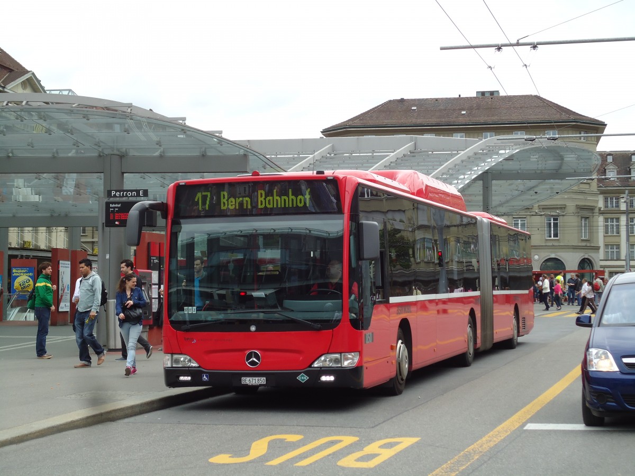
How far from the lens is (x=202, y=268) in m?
10.5

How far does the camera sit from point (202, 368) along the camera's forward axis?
10.4m

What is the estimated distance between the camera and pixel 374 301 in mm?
10680

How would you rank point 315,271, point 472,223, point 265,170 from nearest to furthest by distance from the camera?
point 315,271 < point 472,223 < point 265,170

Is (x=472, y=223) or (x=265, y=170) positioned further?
(x=265, y=170)

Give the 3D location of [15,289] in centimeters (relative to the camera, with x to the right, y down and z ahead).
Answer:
(-1160, 198, 3412)

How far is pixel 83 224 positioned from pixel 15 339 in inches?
418

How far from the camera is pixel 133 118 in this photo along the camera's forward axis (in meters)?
16.4

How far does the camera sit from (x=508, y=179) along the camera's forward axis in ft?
126

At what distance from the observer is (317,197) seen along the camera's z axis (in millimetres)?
10453

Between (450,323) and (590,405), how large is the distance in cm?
626

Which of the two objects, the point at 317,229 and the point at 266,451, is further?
the point at 317,229

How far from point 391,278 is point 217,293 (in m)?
2.44

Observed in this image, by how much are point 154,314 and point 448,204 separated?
7.05 meters

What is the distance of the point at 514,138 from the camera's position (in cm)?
3262

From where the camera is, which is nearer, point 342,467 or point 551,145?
point 342,467

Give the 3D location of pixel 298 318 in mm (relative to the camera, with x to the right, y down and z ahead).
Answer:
(-219, 915, 10078)

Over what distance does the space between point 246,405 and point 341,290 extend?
2202mm

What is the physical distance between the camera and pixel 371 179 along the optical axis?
37.7 feet

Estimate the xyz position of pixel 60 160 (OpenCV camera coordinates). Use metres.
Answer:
(-5.64, -1.70, 19.52)

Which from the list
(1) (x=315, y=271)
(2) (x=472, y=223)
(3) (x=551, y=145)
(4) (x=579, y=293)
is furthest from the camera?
(4) (x=579, y=293)

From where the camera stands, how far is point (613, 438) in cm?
814

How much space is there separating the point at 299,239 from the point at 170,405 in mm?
2784
